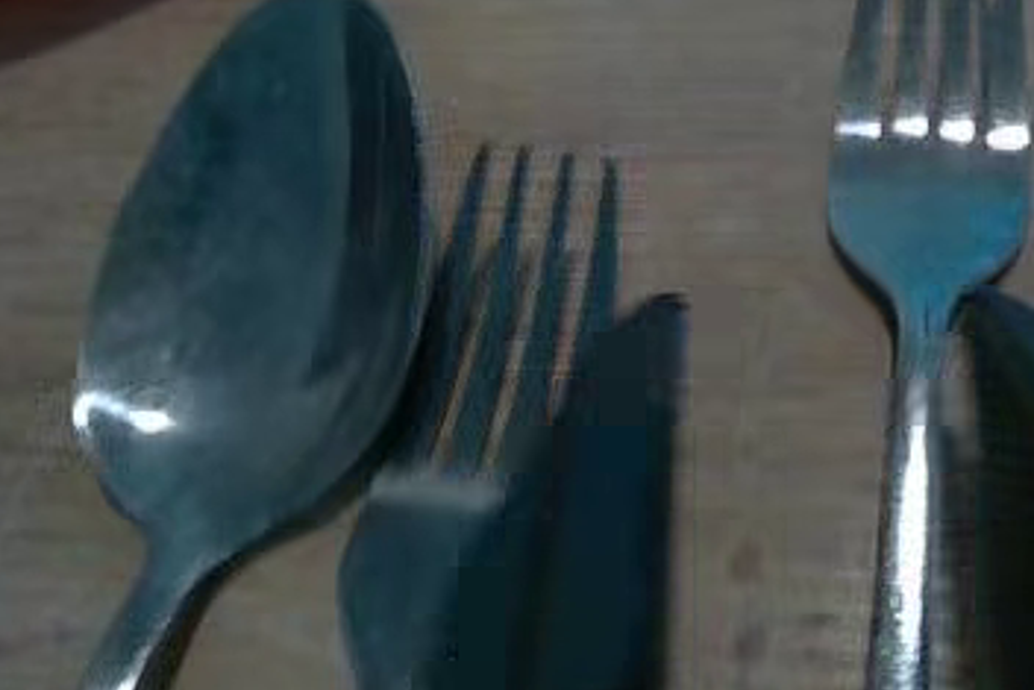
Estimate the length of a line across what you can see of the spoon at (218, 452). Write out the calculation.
Real size ≈ 3.0 cm
Opposite edges: (73, 413), (347, 488)
Size in the image = sqrt((347 - 73)^2 + (488 - 413)^2) = 284 px
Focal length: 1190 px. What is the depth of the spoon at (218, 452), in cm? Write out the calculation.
Depth = focal length * real size / size in the image = 1190 * 3.0 / 284 = 12.6 cm
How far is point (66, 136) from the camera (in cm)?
15.4
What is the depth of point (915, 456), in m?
0.114
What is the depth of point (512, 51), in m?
0.155
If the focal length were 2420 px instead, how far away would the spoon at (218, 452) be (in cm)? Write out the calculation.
Depth = focal length * real size / size in the image = 2420 * 3.0 / 284 = 25.6 cm
